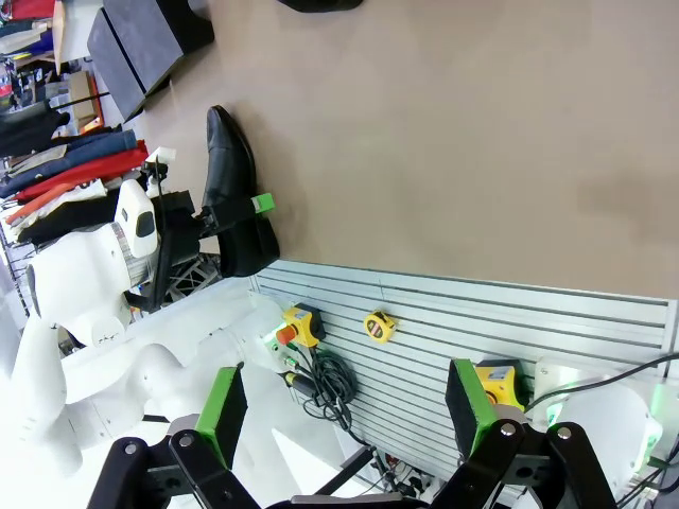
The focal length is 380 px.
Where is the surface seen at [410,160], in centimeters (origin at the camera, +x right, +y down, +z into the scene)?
(7.0, -10.0, 37.2)

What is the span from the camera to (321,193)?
0.49 m

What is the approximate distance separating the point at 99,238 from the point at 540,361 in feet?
1.99

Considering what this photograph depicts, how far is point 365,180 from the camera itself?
16.86 inches

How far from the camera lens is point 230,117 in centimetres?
56.9

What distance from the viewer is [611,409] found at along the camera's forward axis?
378 millimetres

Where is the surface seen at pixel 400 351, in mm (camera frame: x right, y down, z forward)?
(118, 175, 725)

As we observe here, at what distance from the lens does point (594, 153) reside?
0.24 meters

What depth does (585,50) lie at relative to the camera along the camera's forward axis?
0.688 ft

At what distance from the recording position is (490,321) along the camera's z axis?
54.3 centimetres

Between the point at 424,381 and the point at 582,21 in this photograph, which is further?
the point at 424,381

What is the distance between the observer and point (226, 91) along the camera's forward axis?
555 millimetres

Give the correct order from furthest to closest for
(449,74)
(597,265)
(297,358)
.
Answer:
(297,358), (449,74), (597,265)

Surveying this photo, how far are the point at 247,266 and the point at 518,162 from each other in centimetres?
42.7

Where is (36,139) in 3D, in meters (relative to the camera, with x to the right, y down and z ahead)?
(-1.471, -0.591, 1.386)

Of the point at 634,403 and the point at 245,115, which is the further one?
the point at 245,115

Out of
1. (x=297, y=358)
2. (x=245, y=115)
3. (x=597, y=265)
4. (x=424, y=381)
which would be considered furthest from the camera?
(x=297, y=358)

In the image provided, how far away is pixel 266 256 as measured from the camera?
0.61 metres

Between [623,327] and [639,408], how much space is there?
0.12 m

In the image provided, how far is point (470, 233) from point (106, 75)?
0.86 metres

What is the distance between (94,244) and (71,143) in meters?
1.50

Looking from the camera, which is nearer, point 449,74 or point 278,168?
point 449,74

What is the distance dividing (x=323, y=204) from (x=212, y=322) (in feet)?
5.47
